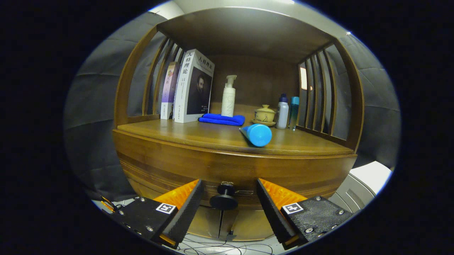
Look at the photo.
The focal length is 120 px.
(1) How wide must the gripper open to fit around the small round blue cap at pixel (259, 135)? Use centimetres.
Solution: 3.2 cm wide.
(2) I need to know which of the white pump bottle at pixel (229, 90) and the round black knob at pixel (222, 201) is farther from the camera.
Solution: Probably the white pump bottle.
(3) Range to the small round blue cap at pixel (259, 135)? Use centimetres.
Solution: It's 15.1 cm away.
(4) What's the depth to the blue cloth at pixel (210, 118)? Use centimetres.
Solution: I'd say 35.4 cm.
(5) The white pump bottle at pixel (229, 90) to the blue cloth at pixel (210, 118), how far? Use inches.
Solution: Roughly 5.1 in.
